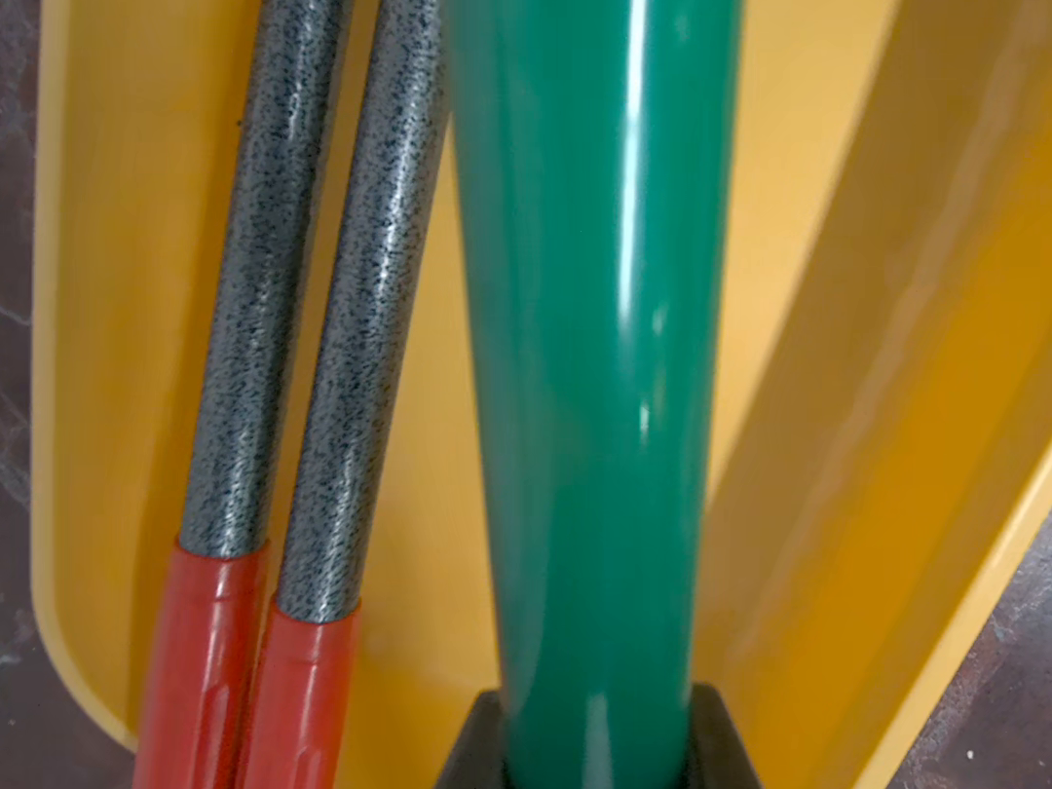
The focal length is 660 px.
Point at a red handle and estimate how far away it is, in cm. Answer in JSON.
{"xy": [198, 655], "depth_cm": 17.9}
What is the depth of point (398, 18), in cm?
15.7
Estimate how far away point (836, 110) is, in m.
0.19
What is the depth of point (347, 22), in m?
0.17
